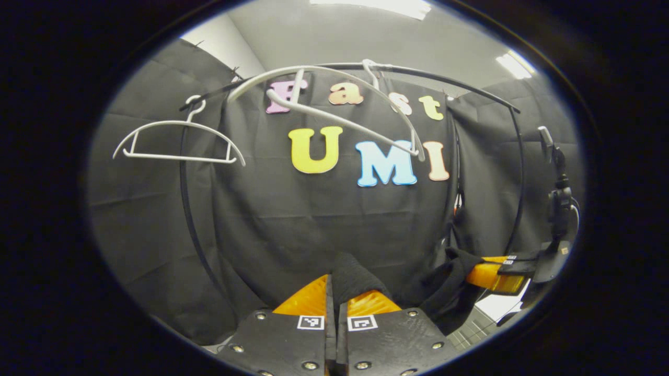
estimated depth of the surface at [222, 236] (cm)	81.2
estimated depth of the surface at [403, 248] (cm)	86.7
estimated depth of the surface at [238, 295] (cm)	73.3
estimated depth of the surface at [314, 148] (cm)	96.3
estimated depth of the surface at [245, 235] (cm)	83.6
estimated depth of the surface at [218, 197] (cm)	82.9
